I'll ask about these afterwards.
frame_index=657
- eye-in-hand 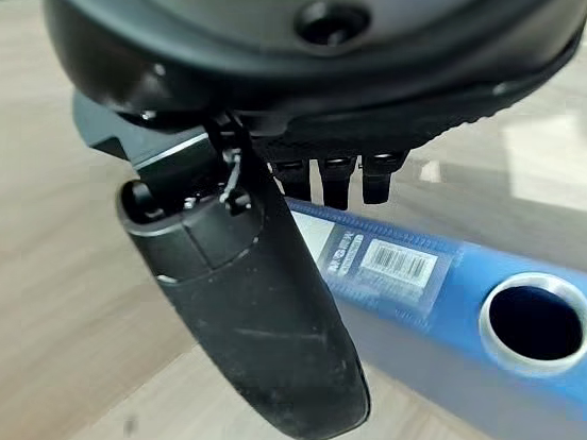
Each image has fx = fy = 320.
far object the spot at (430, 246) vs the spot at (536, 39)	spot at (430, 246)
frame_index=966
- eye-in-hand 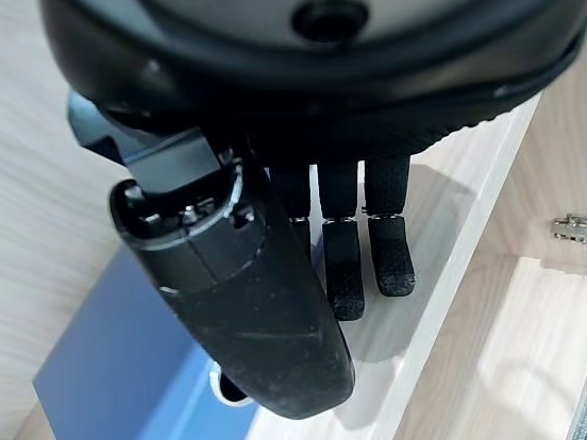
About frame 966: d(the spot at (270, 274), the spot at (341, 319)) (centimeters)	7
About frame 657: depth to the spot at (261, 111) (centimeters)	5
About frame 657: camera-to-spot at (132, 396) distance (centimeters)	35
